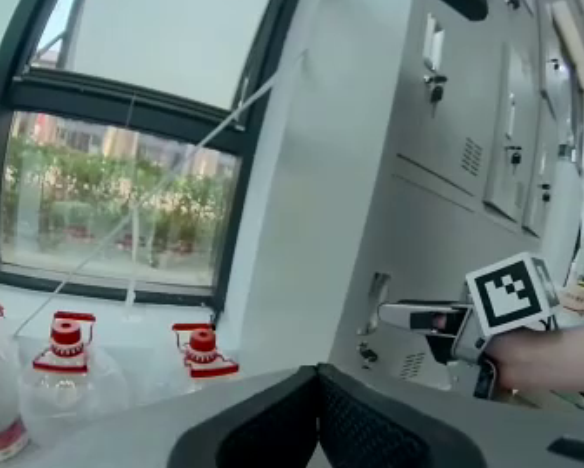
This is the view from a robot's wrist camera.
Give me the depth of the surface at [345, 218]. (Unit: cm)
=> I'd say 39.6 centimetres.
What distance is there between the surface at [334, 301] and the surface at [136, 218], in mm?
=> Best guess: 519 millimetres.
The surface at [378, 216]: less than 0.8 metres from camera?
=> Yes
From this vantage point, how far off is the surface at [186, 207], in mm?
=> 940 millimetres or so.
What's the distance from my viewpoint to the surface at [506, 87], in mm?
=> Looks like 458 millimetres.
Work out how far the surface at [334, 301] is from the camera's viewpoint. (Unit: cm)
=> Somewhere near 38.5 centimetres.
